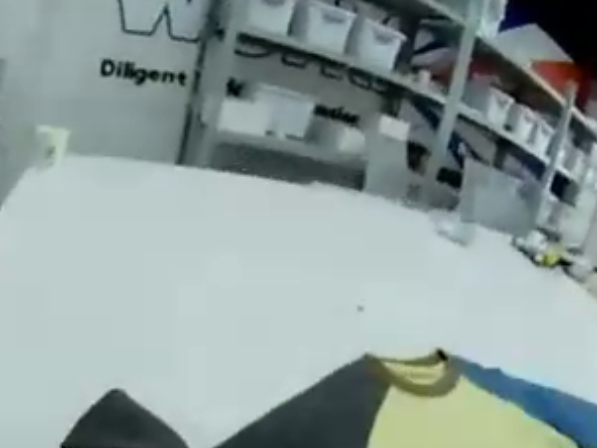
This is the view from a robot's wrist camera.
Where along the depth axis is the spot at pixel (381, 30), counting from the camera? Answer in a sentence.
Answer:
The distance between the lens and the spot at pixel (381, 30) is 222.4 centimetres.
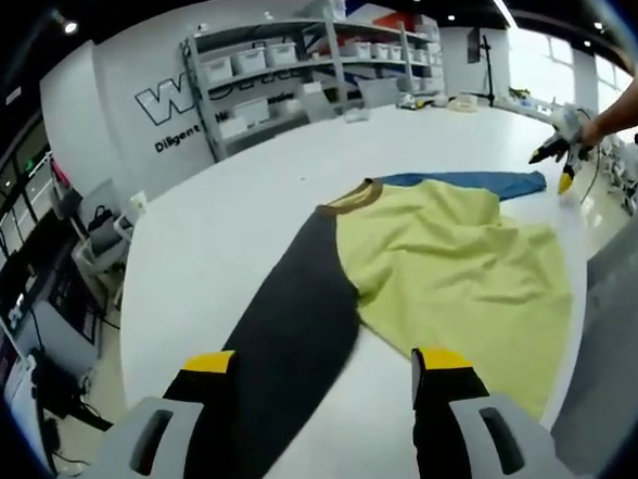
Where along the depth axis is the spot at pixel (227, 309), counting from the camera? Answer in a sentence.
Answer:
The distance between the lens and the spot at pixel (227, 309) is 26.8 centimetres.
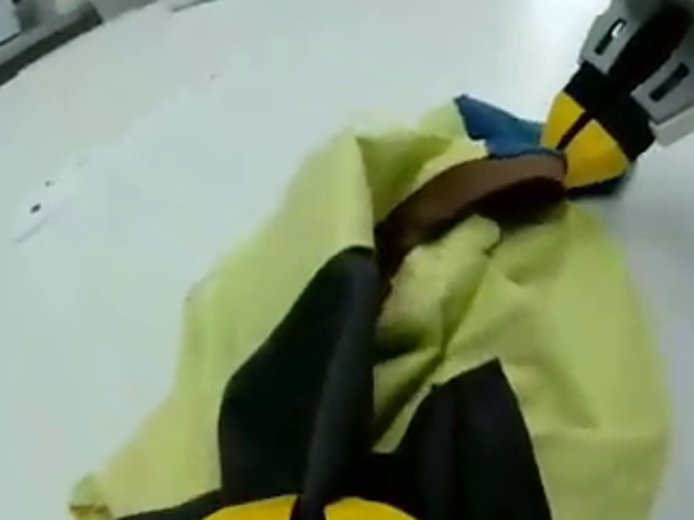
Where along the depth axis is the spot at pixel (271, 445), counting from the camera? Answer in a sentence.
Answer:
The distance between the lens and the spot at pixel (271, 445) is 11.5 centimetres.
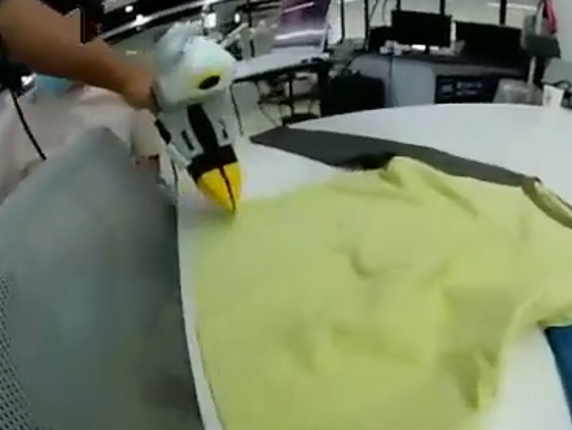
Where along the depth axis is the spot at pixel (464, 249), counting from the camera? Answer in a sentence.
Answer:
The distance between the lens and the spot at pixel (464, 249) is 25.4 centimetres.
